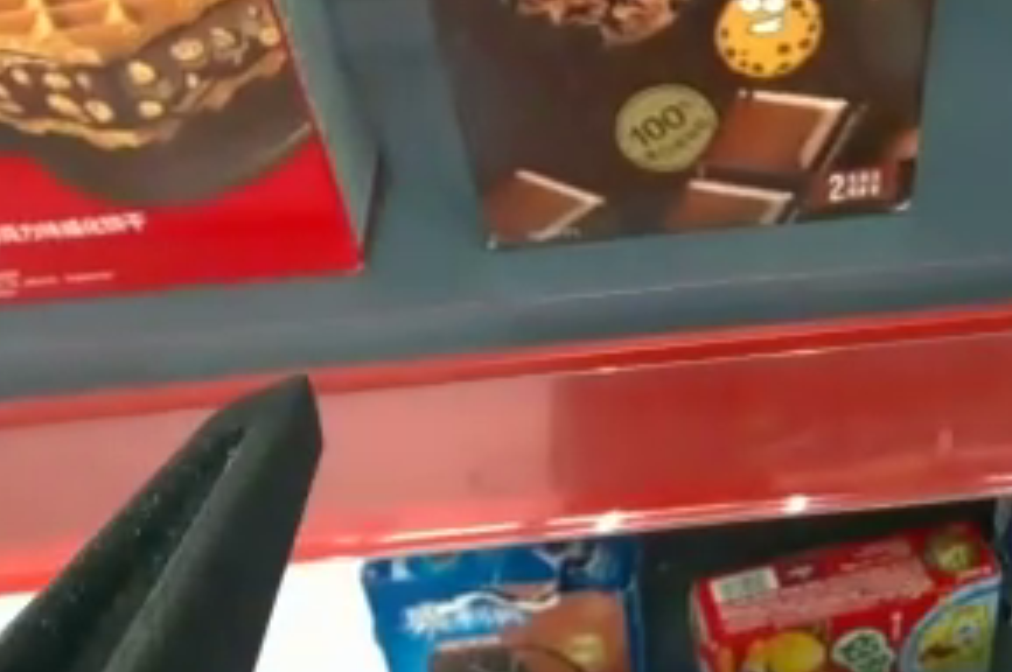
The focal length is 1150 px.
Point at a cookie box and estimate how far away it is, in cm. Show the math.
Location: (670, 26)
Edge pixels: (442, 49), (929, 49)
Span in pixels = 929 - 442 = 487 px
True span ≈ 9.0 cm
Distance = focal length × true span / span in pixels = 1150 × 9.0 / 487 = 21.3 cm
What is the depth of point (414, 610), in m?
0.565
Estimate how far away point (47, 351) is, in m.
0.230
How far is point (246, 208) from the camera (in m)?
0.227
